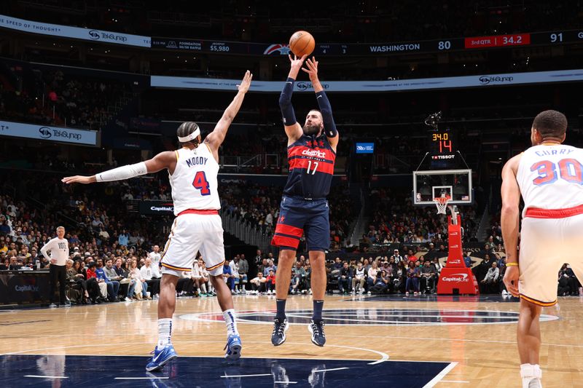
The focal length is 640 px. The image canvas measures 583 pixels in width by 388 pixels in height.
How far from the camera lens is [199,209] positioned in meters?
5.88

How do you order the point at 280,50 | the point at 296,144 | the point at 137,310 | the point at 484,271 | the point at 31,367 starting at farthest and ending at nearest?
1. the point at 280,50
2. the point at 484,271
3. the point at 137,310
4. the point at 296,144
5. the point at 31,367

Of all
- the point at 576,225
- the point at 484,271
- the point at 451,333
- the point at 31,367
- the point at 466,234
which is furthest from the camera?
the point at 466,234

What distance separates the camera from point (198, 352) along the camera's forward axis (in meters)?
6.40

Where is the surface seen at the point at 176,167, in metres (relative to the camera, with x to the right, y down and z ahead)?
(-1.05, -0.24, 5.91)

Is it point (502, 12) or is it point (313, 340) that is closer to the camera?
point (313, 340)

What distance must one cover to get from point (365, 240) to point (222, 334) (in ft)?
69.0

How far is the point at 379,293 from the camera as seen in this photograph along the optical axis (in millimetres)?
22547

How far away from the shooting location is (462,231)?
27906mm

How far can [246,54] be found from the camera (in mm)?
38688

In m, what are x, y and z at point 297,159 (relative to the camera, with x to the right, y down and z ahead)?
(0.06, -0.36, 6.65)

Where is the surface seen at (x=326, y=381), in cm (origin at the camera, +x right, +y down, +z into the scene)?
(25, 135, 464)

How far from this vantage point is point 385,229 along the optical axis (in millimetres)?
31000

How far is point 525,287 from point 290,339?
4.14 metres

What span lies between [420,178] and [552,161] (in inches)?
793

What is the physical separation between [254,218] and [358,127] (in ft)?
38.3

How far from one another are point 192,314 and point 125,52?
29.3 metres

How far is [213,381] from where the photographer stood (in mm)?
4699

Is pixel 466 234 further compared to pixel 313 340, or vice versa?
pixel 466 234

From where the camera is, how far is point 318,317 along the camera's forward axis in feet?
21.3

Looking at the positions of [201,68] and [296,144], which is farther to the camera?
[201,68]

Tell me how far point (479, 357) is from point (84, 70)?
32.9 metres

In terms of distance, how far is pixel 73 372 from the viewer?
520 centimetres
